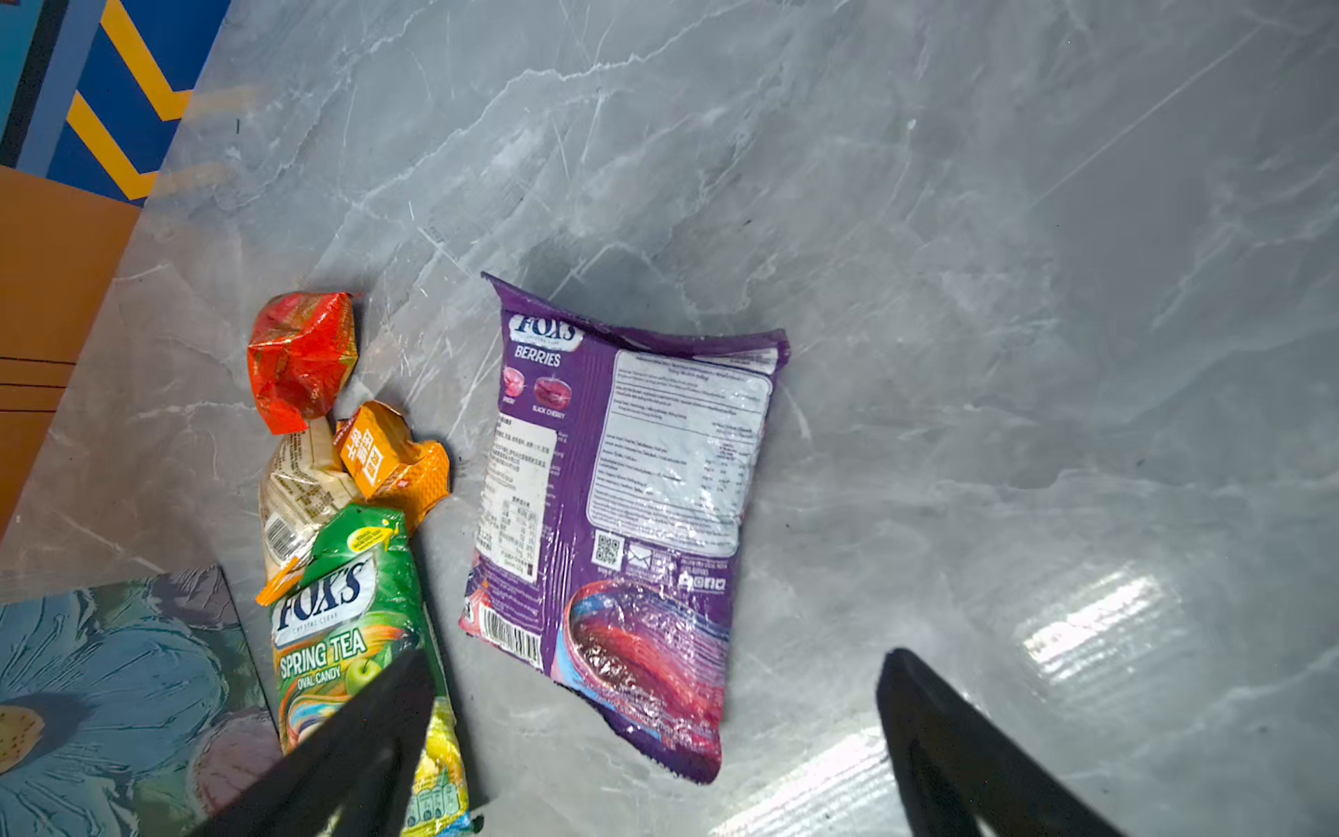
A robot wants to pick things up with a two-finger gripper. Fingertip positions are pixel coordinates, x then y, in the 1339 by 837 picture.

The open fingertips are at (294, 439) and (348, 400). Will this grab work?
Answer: No

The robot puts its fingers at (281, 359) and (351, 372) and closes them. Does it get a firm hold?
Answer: Yes

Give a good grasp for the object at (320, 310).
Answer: [[294, 285], [375, 322]]

